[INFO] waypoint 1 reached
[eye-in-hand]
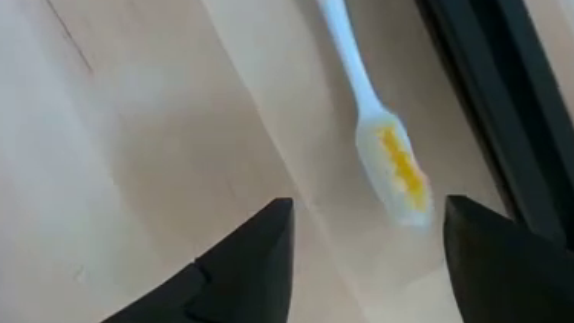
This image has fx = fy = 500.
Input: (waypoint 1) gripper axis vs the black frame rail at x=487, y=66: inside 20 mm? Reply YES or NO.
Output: NO
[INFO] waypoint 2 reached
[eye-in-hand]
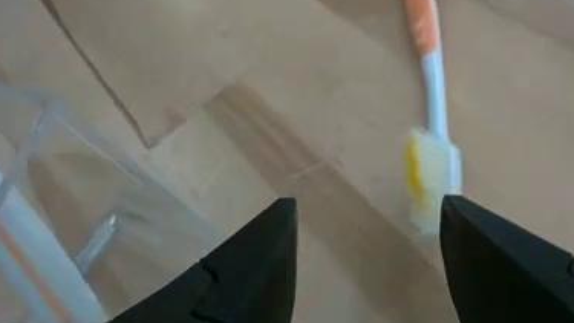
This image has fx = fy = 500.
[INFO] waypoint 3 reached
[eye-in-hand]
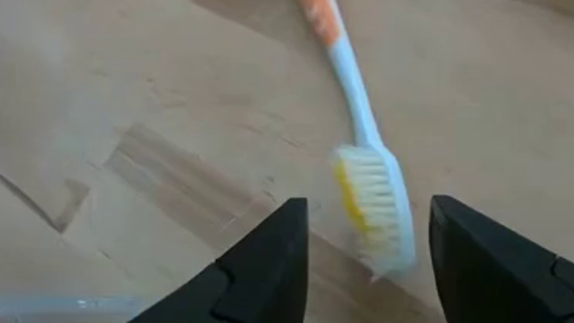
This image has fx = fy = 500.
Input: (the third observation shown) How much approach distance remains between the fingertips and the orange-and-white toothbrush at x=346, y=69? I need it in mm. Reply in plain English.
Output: 50 mm.
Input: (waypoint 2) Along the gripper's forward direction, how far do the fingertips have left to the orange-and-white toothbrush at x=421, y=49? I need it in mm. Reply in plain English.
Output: 82 mm along the approach axis.
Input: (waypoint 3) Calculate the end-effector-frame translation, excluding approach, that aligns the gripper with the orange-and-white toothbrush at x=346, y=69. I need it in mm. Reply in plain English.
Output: 6 mm left and 23 mm up, roughly.
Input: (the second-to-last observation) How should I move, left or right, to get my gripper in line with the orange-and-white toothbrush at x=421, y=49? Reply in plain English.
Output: Easy: right.
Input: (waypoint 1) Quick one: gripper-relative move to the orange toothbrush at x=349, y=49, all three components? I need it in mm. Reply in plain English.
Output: The orange toothbrush at x=349, y=49 is 5 mm left, 29 mm up and 47 mm forward.
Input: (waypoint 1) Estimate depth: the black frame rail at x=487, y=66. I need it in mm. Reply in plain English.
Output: Depth: 135 mm.
